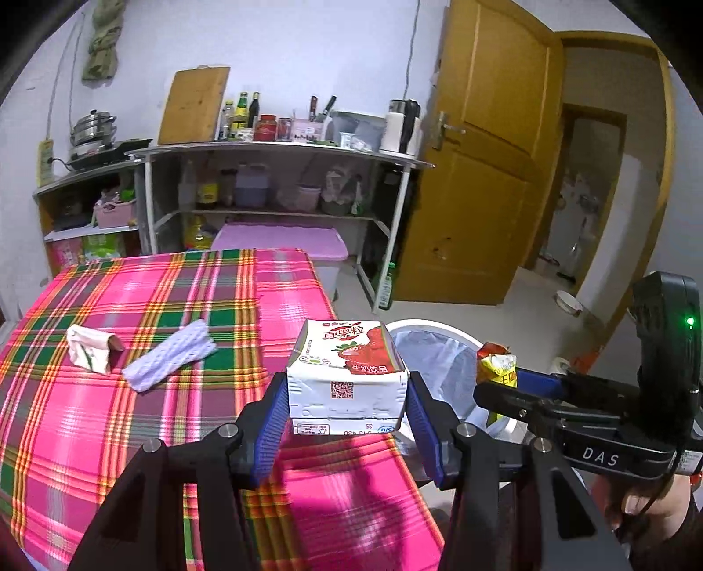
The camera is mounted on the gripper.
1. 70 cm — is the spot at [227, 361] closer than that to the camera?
Yes.
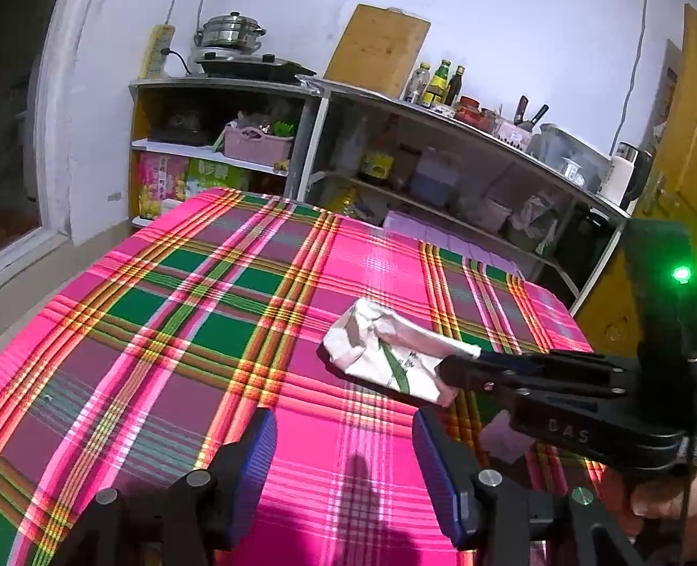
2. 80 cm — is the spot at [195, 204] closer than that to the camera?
Yes.
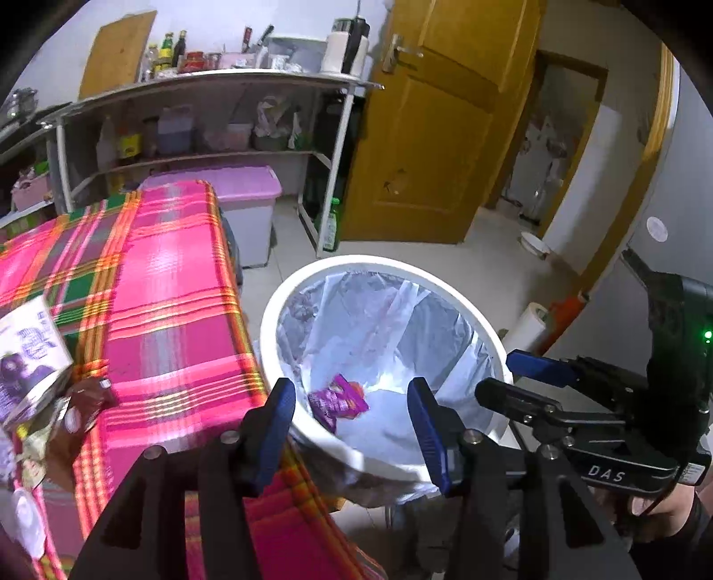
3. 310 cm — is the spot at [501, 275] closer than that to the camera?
Yes.
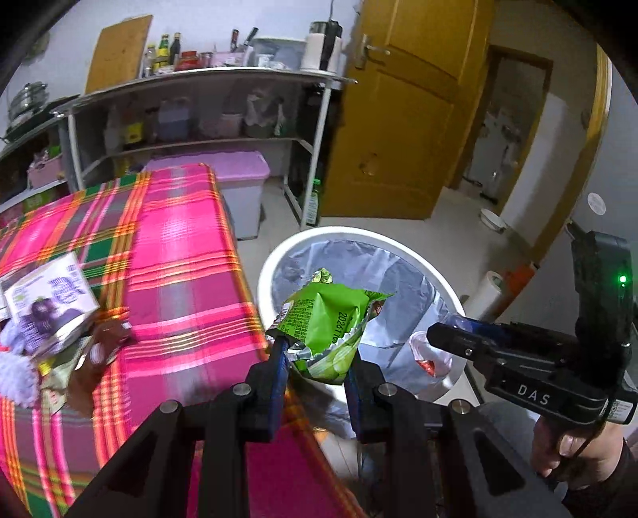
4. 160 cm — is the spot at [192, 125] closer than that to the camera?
Yes.
